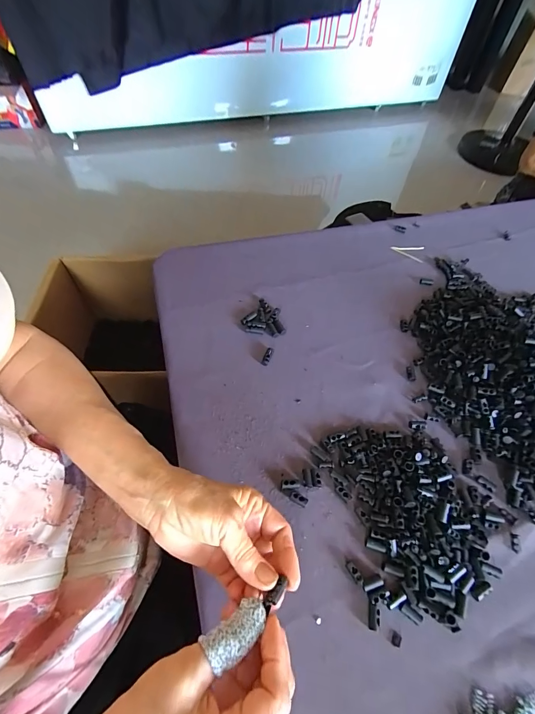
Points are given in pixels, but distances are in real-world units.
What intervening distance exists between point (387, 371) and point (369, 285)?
15.3cm

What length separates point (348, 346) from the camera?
0.46 meters

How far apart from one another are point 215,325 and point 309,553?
290mm

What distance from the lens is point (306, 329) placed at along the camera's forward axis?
1.532 ft

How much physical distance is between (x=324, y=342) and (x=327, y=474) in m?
0.18

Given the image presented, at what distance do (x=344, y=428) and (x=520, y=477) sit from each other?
0.613ft

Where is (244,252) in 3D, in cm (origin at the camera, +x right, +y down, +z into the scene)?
(-3.8, -17.2, 55.1)

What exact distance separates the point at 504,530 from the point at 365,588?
155 millimetres

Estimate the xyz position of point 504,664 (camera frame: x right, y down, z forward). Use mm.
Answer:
(194, 252, 275)

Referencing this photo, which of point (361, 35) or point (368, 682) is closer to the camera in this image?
point (368, 682)

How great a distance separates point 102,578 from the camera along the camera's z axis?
0.29 metres

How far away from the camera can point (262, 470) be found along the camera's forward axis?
1.158 ft

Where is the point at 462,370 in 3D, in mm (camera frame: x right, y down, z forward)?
(241, 17, 415)

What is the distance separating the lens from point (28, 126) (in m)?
2.04

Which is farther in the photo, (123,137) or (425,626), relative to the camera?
(123,137)

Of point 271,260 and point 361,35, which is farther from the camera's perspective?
point 361,35

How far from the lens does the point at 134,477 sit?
26.0 centimetres

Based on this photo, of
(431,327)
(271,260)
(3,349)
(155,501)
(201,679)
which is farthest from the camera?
(271,260)

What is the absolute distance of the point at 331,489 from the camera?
0.34m

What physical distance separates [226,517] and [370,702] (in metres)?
0.18

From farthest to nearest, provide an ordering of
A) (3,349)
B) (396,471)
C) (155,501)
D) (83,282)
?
(83,282)
(396,471)
(3,349)
(155,501)

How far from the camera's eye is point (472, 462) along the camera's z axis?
0.37m

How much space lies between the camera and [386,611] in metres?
0.29
